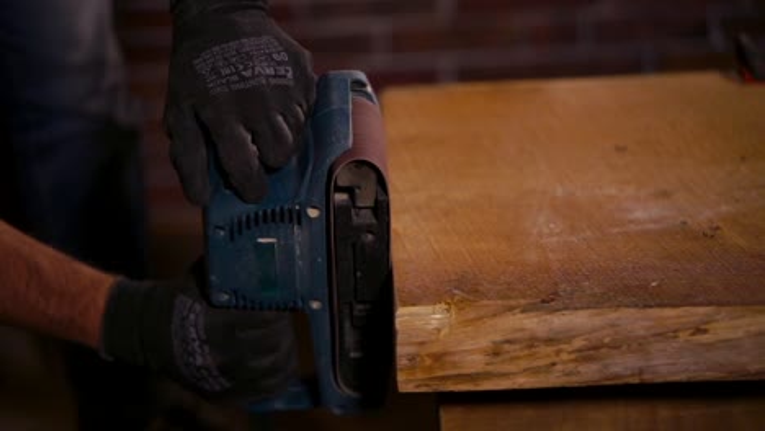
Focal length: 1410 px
Operator: Tell me the width of the blue power tool at <319, 248> in the real world. I need it in mm. A rough figure will do.
Robot: ~142mm
Operator: What gripper opening do I need for the black work glove at <198, 340> (mm)? A rough figure will do.
Robot: ~109mm
Operator: Compute the depth of the black work glove at <198, 340> in camera coordinates. I need it in mm. A rough figure will do.
Robot: ~1208mm
Operator: How far is the black work glove at <198, 340> away from the blue power tool at <319, 248> (mm)? A rough figure will do.
Robot: ~175mm
